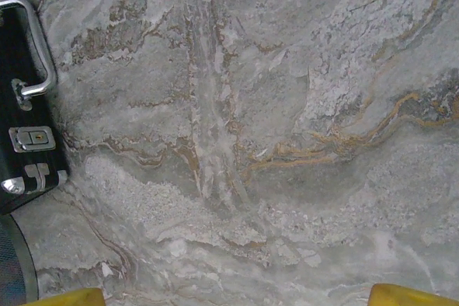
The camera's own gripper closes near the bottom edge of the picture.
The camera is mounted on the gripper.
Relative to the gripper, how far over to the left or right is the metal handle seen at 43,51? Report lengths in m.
0.201 to the left
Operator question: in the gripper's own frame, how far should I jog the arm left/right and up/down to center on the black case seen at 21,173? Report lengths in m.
0.217 to the left and 0.047 down
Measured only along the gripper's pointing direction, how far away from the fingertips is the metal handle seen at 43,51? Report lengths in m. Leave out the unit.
0.279
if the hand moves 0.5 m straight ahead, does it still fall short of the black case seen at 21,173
no
